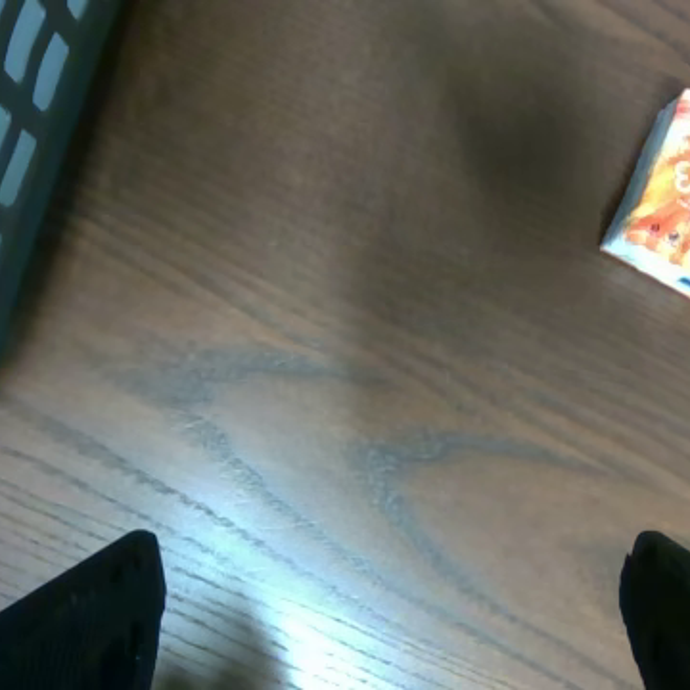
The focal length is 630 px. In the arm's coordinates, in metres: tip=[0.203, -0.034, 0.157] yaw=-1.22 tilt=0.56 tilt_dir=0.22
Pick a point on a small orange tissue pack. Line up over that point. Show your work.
Small orange tissue pack: pixel (685, 221)
Spot straight below the gripper: (353, 464)
Error right in the picture ≈ 0.129 m
Error up in the picture ≈ 0.100 m
Picture right, in the arm's axes = (cos(yaw), sin(yaw)) = (cos(-1.22), sin(-1.22)) = (0.344, -0.939)
Picture up, in the arm's axes = (-sin(yaw), cos(yaw)) = (0.939, 0.344)
Move = error right × picture right + error up × picture up = 0.129 × (0.344, -0.939) + 0.100 × (0.939, 0.344) = (0.138, -0.087) m
Target = tip + move = (0.203, -0.034) + (0.138, -0.087) = (0.341, -0.121) m
Distance to move = √(0.138² + (-0.087)²) = 0.163 m
Lined up already (within 0.02 m)? 0.163 ≥ 0.02, so no
